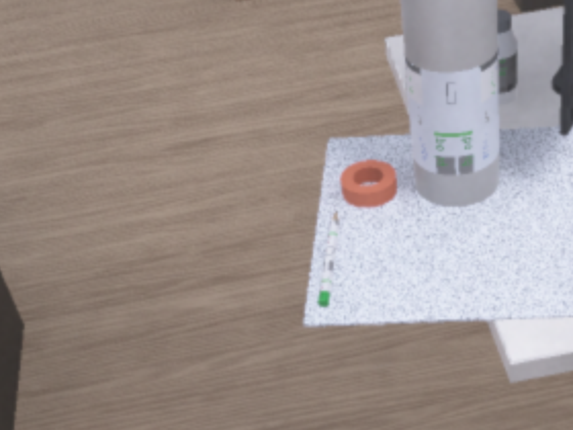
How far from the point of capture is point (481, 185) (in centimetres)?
105.3

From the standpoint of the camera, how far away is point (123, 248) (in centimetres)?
241.8

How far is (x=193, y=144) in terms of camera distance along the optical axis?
2.72m

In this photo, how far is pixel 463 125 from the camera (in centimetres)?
100.5
